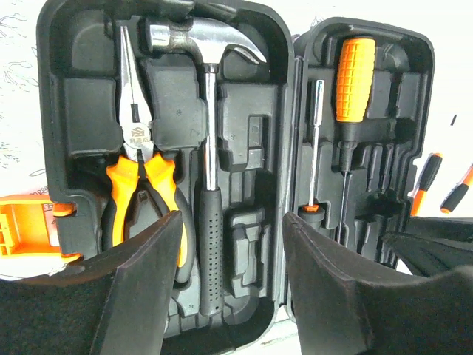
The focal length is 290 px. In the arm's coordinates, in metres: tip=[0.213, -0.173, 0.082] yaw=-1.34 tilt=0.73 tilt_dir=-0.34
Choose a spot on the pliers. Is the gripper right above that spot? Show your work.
Pliers: at (137, 134)
Spot straight below the gripper: (195, 187)
Offset right in the image ≈ -0.036 m
Offset up in the image ≈ 0.039 m
Image right, in the arm's axes = (cos(yaw), sin(yaw)) = (cos(-1.34), sin(-1.34)) = (0.229, -0.973)
Image up, in the arm's axes = (-sin(yaw), cos(yaw)) = (0.973, 0.229)
Move = offset right * image right + offset up * image up = -0.036 * (0.229, -0.973) + 0.039 * (0.973, 0.229) = (0.030, 0.044) m
Target = tip + move = (0.213, -0.173) + (0.030, 0.044) = (0.243, -0.129) m
Distance to move = sqrt(0.030^2 + 0.044^2) = 0.053 m
Lined up (within 0.02 m)? 0.053 >= 0.02, so no
